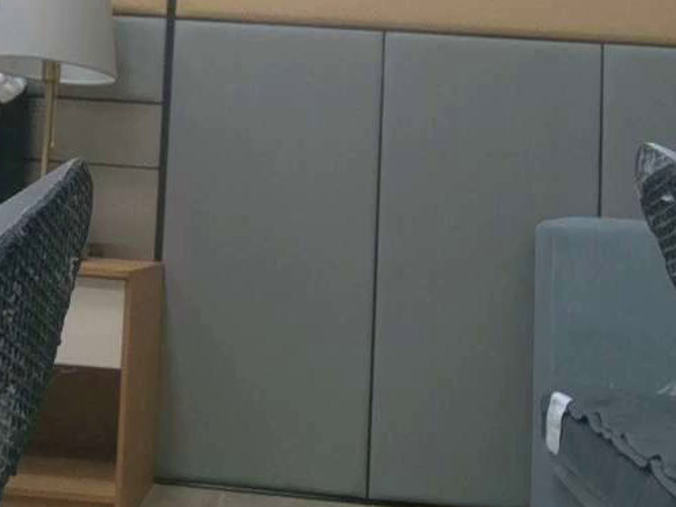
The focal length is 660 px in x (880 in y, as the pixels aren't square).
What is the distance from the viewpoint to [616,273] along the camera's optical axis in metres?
1.464

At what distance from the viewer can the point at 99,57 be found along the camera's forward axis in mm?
1519

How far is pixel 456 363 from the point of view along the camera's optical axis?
163.1 cm

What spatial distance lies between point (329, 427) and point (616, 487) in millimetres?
765

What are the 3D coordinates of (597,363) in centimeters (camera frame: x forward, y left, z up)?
(143.9, -54.3, -17.0)

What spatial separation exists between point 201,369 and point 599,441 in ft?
3.108

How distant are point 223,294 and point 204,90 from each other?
1.270 ft

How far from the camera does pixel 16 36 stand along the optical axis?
56.79 inches

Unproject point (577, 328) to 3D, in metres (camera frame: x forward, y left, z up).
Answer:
(1.452, -0.507, -0.116)

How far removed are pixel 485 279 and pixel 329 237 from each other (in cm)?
38.2

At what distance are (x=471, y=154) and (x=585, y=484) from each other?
0.665 meters

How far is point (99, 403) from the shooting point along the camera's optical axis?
63.20 inches

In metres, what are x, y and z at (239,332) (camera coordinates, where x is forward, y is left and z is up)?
(1.660, 0.245, -0.144)

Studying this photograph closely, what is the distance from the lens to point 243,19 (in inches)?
64.53

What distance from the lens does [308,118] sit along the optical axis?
163.5cm

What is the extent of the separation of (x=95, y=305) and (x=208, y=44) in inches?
22.51

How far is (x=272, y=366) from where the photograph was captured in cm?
165.8

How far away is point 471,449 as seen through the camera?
1.636 meters
